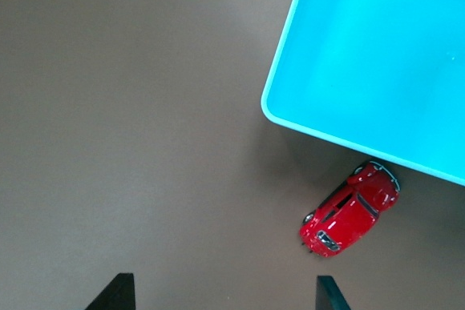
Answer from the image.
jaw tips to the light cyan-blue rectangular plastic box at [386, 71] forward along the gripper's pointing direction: 0.16 m
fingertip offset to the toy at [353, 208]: right: 0.11 m, up: 0.01 m, forward: 0.13 m
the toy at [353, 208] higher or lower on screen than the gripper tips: higher
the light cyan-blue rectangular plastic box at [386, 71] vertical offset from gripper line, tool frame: up: 0.14 m
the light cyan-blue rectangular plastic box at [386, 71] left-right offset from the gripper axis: right: 0.15 m
